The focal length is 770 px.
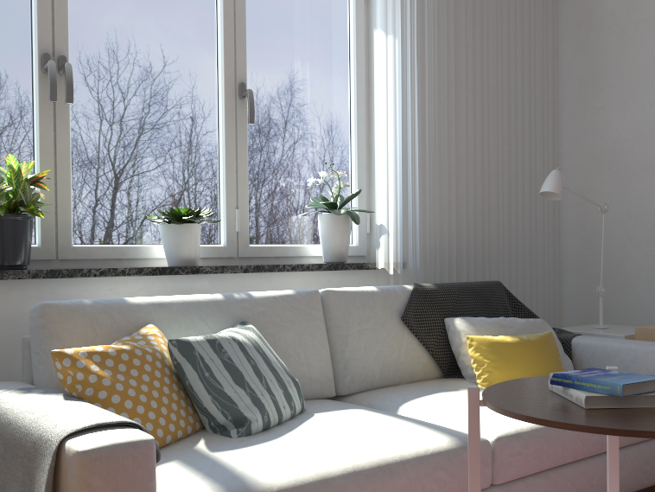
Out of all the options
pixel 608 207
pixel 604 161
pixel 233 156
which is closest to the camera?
pixel 233 156

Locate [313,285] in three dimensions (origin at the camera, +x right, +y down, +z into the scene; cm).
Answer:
(-6, 17, 325)

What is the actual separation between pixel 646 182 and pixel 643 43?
2.31ft

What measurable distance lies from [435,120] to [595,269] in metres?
1.28

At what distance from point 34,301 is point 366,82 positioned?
1.93 m

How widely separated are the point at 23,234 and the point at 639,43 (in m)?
3.10

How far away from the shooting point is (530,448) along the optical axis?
232 cm

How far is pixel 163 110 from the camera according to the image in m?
3.13

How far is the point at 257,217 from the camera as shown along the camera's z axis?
3.39 meters

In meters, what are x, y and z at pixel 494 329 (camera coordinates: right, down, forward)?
(0.68, 0.34, 3.10)

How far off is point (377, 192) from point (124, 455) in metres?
2.06

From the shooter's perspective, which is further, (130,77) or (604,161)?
(604,161)

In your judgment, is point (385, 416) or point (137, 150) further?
point (137, 150)

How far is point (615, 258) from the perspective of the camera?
158 inches

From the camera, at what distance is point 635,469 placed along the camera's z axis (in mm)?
2671

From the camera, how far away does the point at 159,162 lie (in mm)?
3113

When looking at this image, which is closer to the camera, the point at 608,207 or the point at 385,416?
the point at 385,416

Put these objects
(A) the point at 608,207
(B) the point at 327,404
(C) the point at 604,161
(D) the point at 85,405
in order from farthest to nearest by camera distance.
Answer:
(C) the point at 604,161
(A) the point at 608,207
(B) the point at 327,404
(D) the point at 85,405

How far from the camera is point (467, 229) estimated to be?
3.71 metres

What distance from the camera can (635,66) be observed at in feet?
12.9

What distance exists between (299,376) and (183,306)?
0.49m

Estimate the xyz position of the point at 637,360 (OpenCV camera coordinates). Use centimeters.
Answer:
(123, 45, 300)

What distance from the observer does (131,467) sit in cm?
156
